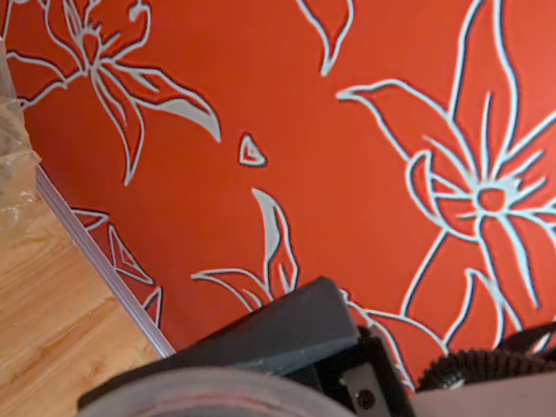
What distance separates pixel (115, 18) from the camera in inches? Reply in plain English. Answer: About 25.9 in.
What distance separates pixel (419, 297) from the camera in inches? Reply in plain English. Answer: About 25.3 in.
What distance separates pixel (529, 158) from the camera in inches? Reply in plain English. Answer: About 22.5 in.
